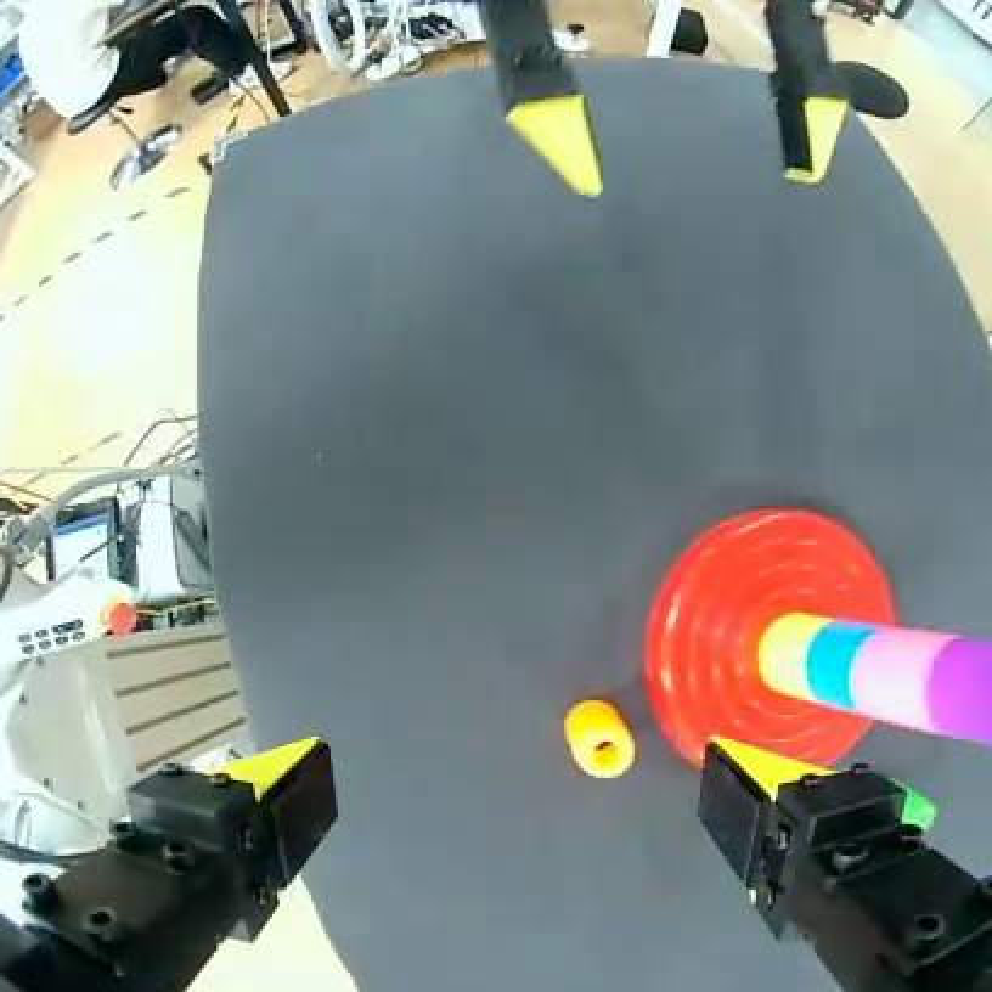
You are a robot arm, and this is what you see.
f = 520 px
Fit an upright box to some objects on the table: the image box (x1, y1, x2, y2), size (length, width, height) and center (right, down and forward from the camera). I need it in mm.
- yellow cylinder: [564, 698, 635, 778], [31, 29, 54], [52, 124, 245] mm

